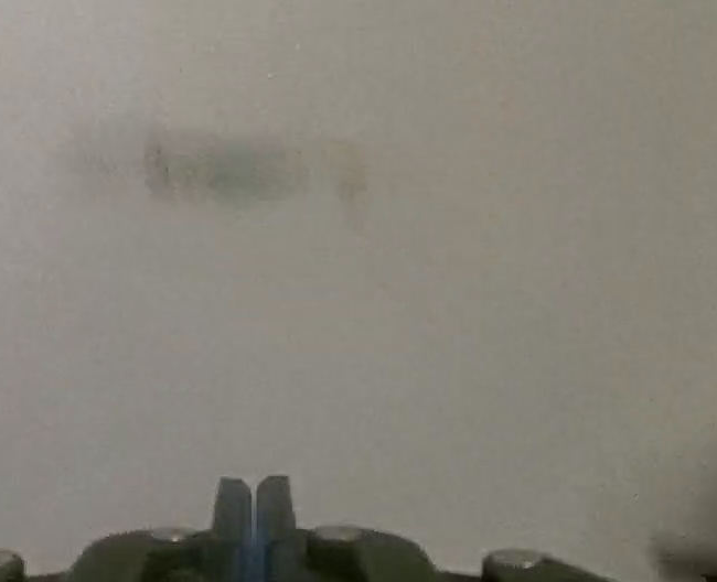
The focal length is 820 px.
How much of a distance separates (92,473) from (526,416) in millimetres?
255

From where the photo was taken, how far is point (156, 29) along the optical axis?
518mm

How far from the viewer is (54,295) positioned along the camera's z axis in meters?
0.481

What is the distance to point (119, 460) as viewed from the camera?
456mm

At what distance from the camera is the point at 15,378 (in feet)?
1.542

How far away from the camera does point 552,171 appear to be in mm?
486

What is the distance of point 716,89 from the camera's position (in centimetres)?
49.2

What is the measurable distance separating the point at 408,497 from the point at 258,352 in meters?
0.120

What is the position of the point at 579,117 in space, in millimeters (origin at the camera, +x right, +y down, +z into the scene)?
(140, -109, 492)

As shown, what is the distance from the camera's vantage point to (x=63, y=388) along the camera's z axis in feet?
1.535

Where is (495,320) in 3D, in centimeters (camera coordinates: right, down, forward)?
(8.0, 1.6, 46.9)

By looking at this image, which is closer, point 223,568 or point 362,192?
point 223,568

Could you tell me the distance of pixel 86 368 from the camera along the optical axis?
0.470m

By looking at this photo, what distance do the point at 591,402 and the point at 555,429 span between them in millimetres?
27

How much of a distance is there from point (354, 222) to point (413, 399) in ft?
0.362

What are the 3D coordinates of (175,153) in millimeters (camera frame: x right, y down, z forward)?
(-113, -87, 499)

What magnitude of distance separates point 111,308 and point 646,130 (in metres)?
0.350

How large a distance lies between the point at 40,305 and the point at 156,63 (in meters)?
0.176

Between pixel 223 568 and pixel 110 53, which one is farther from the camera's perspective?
pixel 110 53

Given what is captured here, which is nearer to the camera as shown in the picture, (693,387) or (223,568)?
(223,568)

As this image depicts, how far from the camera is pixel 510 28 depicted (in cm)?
50.7
